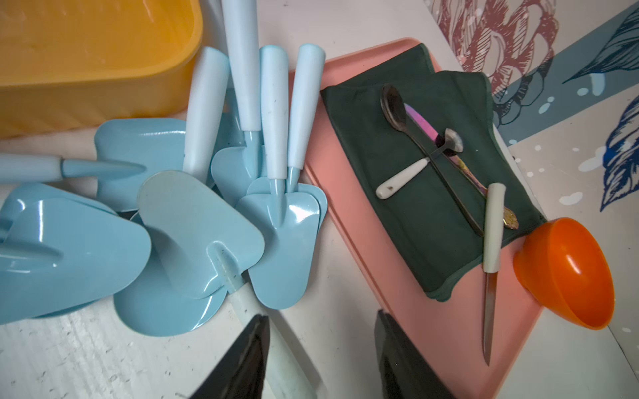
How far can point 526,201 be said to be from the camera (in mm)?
322

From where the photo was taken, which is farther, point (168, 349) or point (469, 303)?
point (469, 303)

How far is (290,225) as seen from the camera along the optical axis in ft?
0.65

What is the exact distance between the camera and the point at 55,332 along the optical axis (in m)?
0.14

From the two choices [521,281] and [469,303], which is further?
[521,281]

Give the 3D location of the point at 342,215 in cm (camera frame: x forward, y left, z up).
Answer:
(23.2, -2.3, -1.8)

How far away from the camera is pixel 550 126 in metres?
0.36

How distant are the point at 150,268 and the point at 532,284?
1.282 ft

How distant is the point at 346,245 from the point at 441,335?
0.14m

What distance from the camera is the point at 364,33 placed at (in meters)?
0.32

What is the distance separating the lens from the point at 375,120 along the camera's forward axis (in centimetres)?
27.2

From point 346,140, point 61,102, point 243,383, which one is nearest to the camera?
point 243,383

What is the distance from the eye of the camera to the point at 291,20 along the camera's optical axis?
27.8cm

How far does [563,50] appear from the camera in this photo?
12.63 inches

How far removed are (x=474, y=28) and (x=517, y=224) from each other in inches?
12.52

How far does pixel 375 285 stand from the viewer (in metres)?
0.22

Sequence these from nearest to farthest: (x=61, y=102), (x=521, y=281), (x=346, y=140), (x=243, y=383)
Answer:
(x=243, y=383) → (x=61, y=102) → (x=346, y=140) → (x=521, y=281)

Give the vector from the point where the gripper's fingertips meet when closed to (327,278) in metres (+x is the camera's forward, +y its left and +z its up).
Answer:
(0.117, -0.006, -0.021)

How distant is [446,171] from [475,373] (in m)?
0.21

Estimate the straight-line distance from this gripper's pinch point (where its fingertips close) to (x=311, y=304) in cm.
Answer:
11.4

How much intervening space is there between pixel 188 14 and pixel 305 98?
10.6cm

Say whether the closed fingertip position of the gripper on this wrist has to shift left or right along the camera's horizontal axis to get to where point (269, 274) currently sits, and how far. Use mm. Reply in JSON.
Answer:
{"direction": "left", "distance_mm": 43}

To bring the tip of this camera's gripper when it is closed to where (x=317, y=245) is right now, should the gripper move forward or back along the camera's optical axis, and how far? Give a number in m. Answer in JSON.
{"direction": "forward", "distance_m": 0.122}

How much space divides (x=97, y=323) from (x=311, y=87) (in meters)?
0.23

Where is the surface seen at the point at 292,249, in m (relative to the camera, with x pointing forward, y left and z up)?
(0.191, 0.024, -0.042)

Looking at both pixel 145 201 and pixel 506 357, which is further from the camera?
pixel 506 357

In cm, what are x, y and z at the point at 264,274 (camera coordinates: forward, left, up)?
(18.3, 4.6, -5.9)
